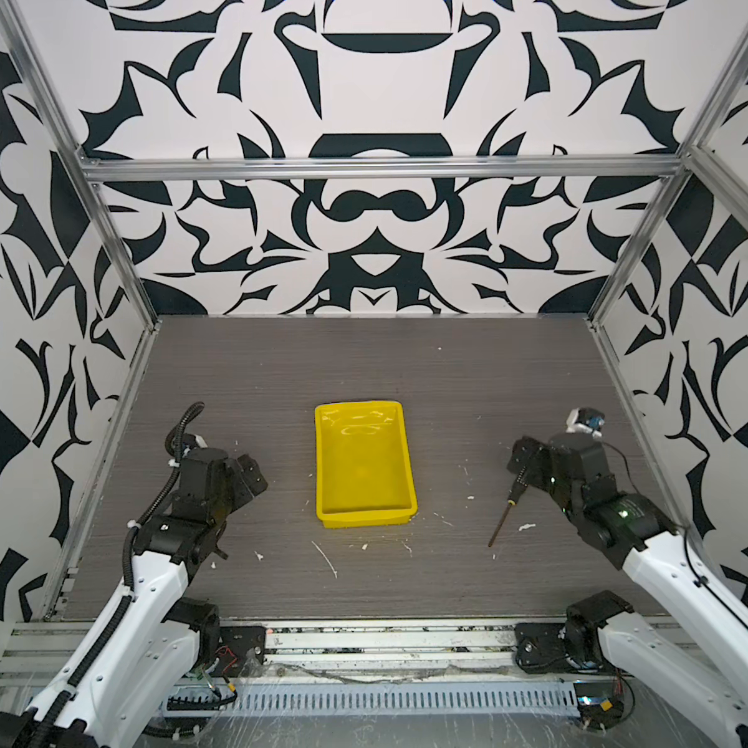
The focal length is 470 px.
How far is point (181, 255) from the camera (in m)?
1.141
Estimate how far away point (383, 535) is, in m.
0.877
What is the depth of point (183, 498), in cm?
63.2
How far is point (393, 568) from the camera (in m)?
0.848
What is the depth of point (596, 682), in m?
0.733
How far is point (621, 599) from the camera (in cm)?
67.4
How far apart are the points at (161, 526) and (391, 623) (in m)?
0.426
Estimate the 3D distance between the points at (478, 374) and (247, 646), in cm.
73.5
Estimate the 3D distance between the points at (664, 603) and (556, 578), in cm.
33.3
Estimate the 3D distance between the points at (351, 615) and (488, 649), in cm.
22.8
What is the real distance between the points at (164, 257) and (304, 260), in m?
0.337
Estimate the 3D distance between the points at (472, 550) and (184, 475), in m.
0.536
